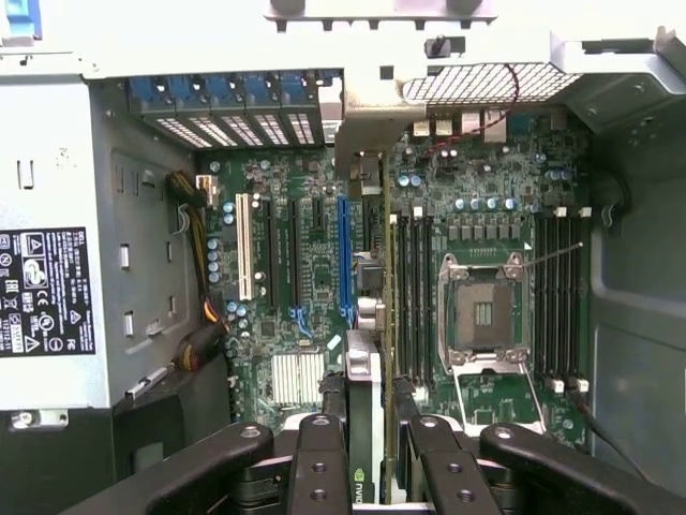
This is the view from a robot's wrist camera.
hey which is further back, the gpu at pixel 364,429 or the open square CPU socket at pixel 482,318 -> The open square CPU socket.
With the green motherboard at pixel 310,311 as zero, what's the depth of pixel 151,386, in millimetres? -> Approx. -102 millimetres.
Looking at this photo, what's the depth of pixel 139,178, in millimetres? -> Approx. 254 millimetres.
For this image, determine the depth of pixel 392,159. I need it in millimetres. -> Approx. 347 millimetres.
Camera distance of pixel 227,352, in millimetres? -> Approx. 349 millimetres.
